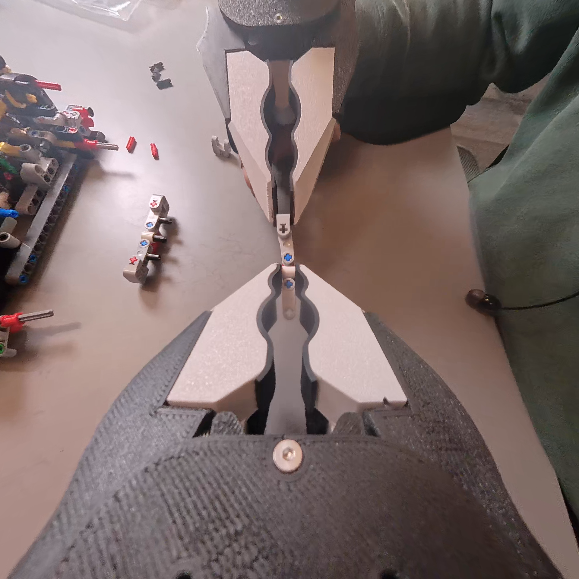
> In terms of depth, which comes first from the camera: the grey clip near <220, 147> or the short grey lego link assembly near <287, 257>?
That's the short grey lego link assembly.
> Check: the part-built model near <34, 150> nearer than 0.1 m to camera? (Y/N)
N
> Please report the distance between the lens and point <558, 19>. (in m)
Roughly 0.208 m.
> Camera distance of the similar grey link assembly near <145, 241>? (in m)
Somewhere near 0.175 m.
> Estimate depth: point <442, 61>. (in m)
Estimated at 0.251 m.
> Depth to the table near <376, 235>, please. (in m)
Its depth is about 0.223 m.
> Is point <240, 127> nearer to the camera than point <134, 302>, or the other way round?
Point <240, 127> is nearer.
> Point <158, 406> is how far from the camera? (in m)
Around 0.063 m.
